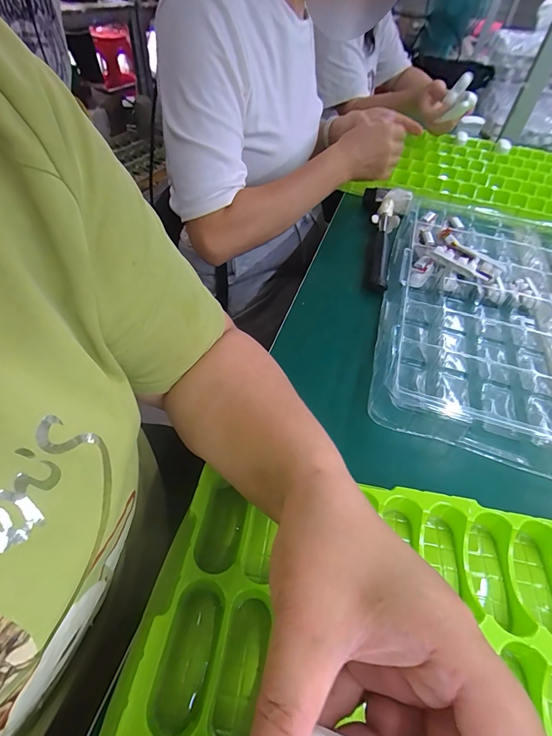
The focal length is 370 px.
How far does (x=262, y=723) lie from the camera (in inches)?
5.15

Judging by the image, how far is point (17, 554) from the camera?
174 mm

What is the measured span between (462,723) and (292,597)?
0.067 m

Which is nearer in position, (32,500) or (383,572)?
(383,572)

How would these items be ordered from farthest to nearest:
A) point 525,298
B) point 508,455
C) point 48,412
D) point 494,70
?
point 494,70
point 525,298
point 508,455
point 48,412

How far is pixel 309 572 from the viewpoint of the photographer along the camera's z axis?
149 mm

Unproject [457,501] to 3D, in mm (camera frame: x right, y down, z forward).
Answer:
(132, 98, 267)

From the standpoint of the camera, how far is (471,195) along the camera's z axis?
2.115 ft

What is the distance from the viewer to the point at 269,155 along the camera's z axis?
0.549 metres

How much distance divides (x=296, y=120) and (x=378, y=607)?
2.128ft

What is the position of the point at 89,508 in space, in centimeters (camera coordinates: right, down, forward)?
(-10.0, 7.6, 19.6)

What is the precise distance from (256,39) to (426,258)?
358 mm

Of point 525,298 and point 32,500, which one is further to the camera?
point 525,298

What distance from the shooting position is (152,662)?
201 millimetres

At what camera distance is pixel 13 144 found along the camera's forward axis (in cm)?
14.1

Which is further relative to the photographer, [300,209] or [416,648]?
[300,209]

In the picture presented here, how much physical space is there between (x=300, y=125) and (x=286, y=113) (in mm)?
39

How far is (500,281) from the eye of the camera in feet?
1.555

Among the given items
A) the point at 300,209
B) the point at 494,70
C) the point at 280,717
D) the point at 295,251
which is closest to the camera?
the point at 280,717

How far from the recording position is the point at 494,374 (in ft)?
1.252

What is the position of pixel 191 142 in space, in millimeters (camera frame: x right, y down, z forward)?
(-103, -277, 450)

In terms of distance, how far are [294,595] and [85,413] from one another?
0.137 metres

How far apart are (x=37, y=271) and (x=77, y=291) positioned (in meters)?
0.020
